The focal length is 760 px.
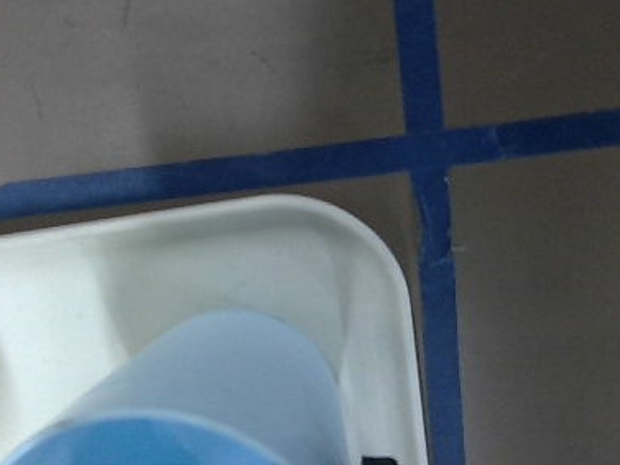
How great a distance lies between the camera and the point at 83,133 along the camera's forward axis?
7.88 inches

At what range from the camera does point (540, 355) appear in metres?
0.225

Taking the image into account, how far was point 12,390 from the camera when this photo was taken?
0.726 ft

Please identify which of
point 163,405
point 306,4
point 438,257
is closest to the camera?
point 163,405

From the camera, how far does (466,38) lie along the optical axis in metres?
0.195

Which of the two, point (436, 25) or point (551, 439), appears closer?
point (436, 25)

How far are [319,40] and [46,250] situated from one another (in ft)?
0.307

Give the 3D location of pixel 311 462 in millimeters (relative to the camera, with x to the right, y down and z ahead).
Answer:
(0, 43, 144)

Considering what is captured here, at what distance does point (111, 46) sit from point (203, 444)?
0.111 meters

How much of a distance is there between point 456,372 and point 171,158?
103 millimetres

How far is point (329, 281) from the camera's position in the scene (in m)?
0.211

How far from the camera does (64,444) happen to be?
169 millimetres

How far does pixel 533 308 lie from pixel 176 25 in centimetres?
12.5

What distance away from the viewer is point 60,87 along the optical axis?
19.6cm

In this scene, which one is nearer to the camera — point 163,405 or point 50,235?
point 163,405

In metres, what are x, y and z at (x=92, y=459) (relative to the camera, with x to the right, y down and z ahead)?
(-0.052, 0.054, 0.179)

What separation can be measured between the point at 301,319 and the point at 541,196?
74mm

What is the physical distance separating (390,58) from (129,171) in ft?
0.247

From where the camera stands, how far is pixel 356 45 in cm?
19.5

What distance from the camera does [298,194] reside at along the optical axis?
0.207m

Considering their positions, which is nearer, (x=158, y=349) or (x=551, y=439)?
(x=158, y=349)

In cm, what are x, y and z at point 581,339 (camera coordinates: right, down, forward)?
(7.8, 3.1, 22.3)

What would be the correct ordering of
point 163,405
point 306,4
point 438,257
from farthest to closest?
1. point 438,257
2. point 306,4
3. point 163,405
